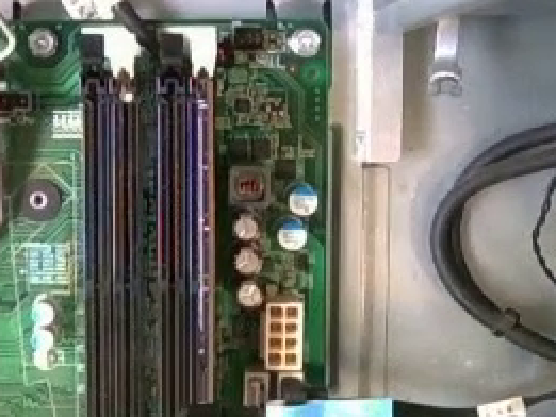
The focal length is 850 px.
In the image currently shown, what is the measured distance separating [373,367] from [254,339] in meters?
0.045

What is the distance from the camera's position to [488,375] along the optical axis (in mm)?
267

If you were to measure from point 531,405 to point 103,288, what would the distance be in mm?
125

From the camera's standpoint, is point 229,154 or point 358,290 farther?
point 358,290

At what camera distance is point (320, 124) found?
0.776 feet

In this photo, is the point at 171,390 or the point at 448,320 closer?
the point at 171,390

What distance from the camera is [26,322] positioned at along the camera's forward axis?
9.19 inches

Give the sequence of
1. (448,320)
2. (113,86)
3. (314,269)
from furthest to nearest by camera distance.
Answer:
(448,320)
(314,269)
(113,86)

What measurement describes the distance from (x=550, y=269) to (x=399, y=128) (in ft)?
0.211

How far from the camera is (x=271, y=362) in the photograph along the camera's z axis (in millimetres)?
234

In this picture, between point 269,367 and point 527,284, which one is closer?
point 269,367

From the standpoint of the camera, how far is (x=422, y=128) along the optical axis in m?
0.255

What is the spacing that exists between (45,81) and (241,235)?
2.69 inches

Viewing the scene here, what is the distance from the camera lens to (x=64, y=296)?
23.4cm

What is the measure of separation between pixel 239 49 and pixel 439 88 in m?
0.054

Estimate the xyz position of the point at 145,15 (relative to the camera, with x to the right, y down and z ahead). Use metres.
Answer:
(-0.038, -0.055, 0.237)

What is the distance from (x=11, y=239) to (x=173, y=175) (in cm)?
5.0

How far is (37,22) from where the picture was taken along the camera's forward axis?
22.3cm

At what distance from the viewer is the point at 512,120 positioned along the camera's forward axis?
25.7 cm

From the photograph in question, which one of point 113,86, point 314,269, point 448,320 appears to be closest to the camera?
point 113,86

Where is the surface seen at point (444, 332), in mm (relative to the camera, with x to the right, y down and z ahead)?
(49, 37, 264)

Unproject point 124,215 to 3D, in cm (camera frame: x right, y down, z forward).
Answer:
(-4.2, 0.2, 22.7)

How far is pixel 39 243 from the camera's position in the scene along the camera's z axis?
23.1cm
